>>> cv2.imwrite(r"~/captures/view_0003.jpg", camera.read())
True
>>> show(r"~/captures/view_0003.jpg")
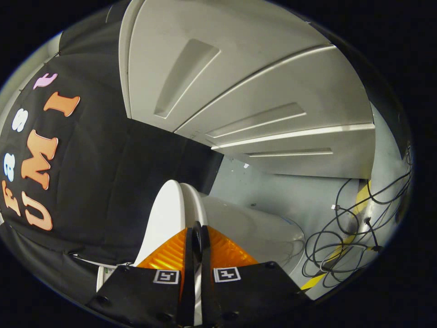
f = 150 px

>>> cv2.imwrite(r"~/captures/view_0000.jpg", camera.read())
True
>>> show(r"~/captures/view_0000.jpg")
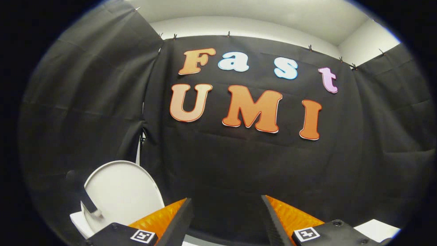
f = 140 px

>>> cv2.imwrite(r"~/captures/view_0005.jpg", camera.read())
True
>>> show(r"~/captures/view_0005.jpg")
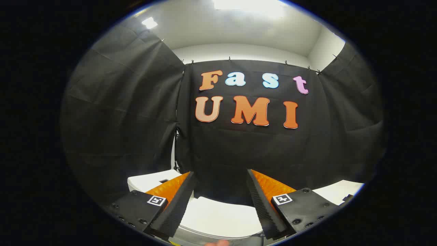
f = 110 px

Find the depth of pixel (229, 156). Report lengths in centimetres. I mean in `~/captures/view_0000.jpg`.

99.3 cm

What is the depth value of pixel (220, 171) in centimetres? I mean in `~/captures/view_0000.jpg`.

99.2 cm

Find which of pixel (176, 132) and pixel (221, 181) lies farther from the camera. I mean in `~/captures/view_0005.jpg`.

Pixel (176, 132)

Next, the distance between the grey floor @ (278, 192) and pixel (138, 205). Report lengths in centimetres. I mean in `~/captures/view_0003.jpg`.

100.1 cm

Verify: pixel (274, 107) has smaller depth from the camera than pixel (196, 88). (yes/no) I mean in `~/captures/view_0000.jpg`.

Yes

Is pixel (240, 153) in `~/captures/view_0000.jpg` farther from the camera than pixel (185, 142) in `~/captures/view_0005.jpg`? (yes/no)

No

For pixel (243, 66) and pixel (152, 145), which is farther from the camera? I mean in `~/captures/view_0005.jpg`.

Pixel (243, 66)

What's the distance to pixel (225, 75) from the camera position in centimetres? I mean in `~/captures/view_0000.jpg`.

110.4 cm

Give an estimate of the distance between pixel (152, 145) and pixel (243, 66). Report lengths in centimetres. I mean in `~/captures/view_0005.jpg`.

159.7 cm

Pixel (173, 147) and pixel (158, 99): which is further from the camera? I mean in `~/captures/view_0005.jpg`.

Pixel (173, 147)

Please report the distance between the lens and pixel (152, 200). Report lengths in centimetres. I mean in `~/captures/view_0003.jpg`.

104.7 cm

